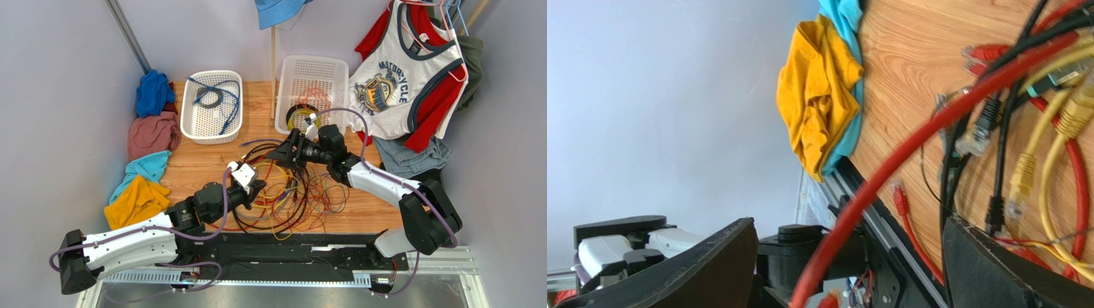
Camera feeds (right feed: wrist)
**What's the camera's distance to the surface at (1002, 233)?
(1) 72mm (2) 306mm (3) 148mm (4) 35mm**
2

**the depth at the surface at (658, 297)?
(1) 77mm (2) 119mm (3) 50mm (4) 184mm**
1

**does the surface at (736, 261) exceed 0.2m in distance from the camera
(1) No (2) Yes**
1

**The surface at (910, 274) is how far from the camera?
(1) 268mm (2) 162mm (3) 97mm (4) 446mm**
4

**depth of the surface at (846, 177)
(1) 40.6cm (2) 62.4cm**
2

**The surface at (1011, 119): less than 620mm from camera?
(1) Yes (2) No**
1

